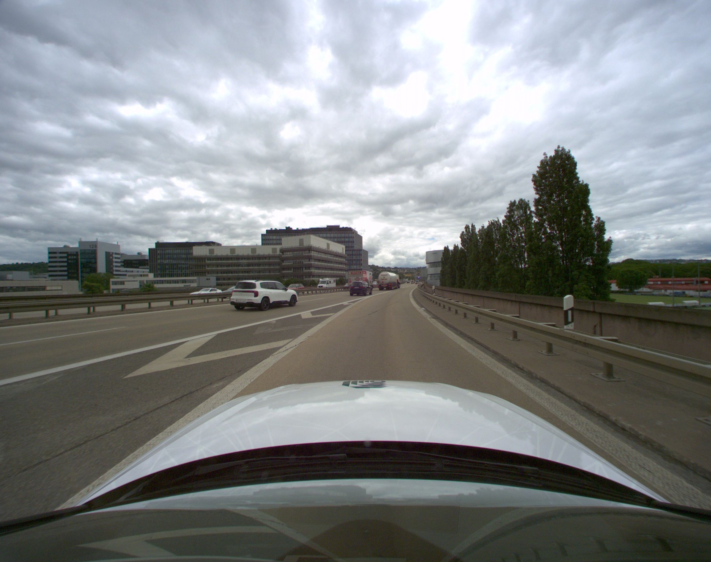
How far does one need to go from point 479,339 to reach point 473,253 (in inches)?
2111

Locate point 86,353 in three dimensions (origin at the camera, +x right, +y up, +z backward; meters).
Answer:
(-5.95, -1.59, -5.77)

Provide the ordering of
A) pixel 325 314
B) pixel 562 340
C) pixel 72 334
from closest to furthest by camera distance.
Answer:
pixel 562 340
pixel 72 334
pixel 325 314

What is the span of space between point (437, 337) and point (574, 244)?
24.5 meters

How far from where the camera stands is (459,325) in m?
9.04

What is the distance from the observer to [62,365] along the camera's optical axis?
195 inches

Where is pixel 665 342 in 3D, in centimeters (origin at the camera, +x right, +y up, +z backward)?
(468, -95, -408)

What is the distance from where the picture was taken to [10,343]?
674 cm

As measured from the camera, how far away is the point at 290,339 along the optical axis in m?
7.27

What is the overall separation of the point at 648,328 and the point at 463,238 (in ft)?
249

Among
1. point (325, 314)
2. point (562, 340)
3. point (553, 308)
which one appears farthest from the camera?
point (325, 314)

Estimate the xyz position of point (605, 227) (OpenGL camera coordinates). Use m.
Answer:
(21.82, 4.53, -23.67)

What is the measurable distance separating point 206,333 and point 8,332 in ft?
19.5

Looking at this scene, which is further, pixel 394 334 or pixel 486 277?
pixel 486 277

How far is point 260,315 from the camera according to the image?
12470 mm

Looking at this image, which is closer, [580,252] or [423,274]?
[580,252]

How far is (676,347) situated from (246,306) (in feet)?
45.6

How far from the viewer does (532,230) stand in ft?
90.6

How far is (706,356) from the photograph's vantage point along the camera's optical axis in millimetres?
3589

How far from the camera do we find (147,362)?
5169mm

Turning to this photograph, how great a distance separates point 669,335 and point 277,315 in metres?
12.4

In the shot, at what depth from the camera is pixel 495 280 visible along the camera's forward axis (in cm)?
4355

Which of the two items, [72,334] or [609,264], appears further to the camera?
[609,264]
